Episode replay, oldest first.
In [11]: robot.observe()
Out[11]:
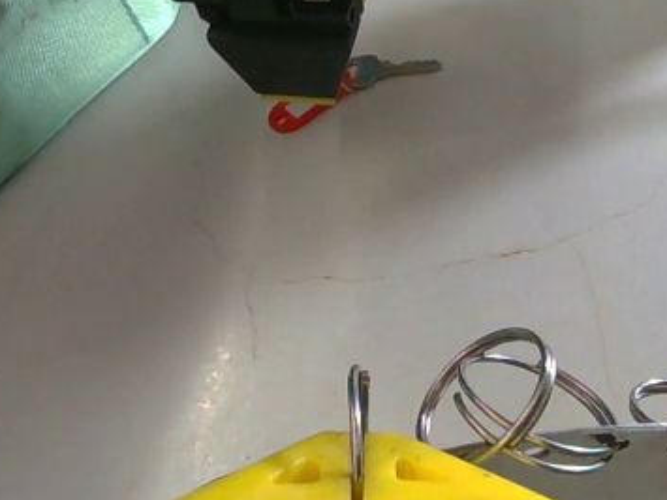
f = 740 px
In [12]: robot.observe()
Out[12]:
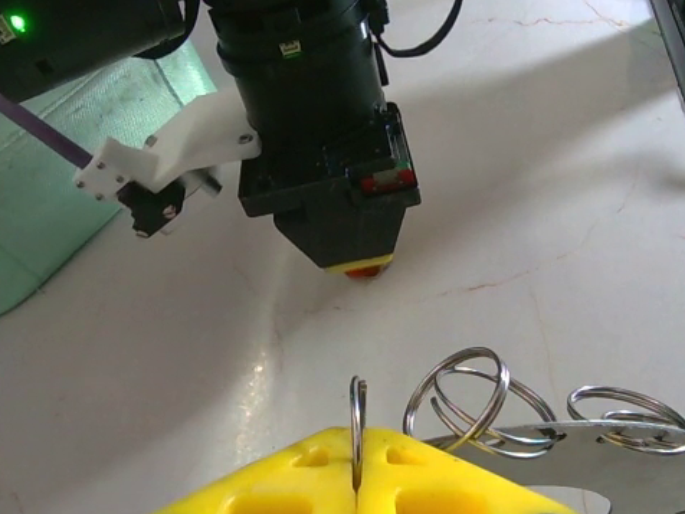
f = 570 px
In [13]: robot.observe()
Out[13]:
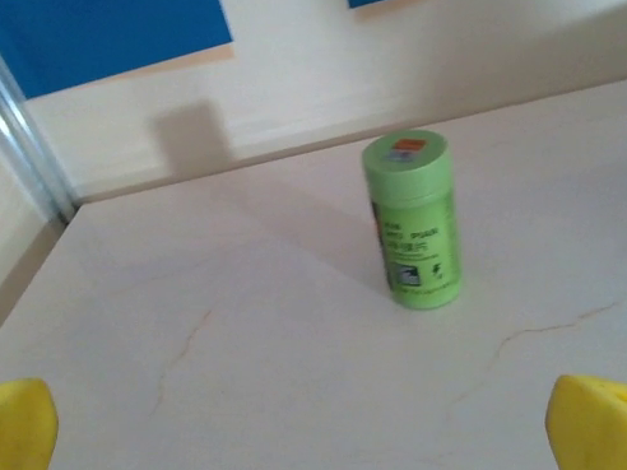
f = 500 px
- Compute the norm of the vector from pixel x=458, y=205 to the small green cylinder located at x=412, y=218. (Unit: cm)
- 14.0 centimetres
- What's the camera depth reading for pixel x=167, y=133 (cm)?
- 57.9 centimetres
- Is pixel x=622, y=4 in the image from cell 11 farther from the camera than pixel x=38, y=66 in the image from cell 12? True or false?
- true
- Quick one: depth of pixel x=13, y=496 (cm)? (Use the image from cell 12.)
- 28.9 centimetres
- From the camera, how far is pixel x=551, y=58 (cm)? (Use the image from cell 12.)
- 38.3 centimetres
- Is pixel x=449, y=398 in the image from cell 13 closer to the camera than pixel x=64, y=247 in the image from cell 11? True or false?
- true
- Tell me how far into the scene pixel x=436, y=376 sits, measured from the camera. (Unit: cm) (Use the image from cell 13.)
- 29.1 centimetres
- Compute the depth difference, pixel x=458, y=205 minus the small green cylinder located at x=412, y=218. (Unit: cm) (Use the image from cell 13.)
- 12.4 centimetres
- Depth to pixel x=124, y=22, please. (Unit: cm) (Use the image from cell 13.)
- 50.3 centimetres
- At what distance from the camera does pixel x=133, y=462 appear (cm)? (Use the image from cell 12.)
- 28.2 centimetres
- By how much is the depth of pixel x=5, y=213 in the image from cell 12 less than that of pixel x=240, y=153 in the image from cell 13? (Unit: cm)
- 25.2 centimetres
